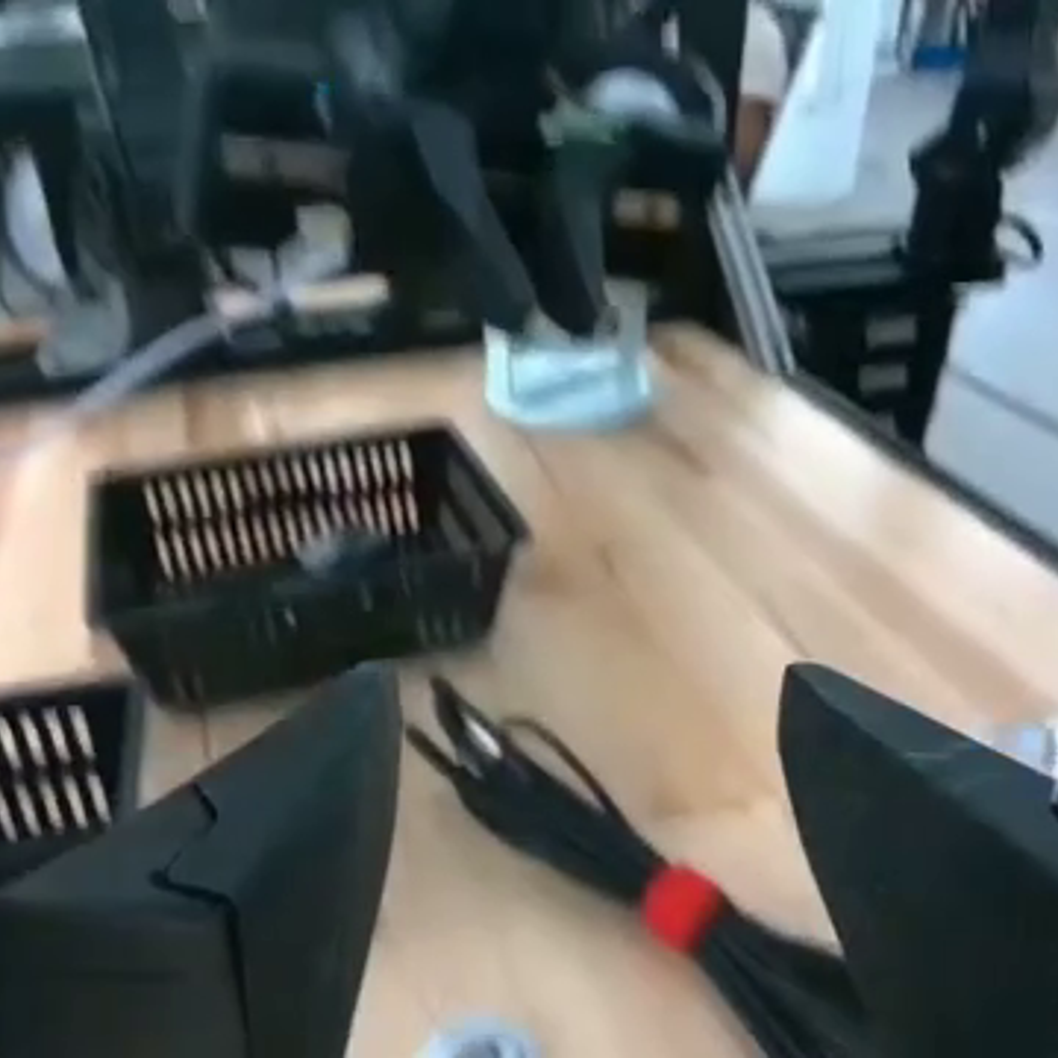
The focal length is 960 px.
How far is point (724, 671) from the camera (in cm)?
36.2
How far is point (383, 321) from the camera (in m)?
0.623
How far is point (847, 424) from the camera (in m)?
0.550
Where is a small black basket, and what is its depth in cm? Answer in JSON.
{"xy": [236, 621], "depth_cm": 32.6}
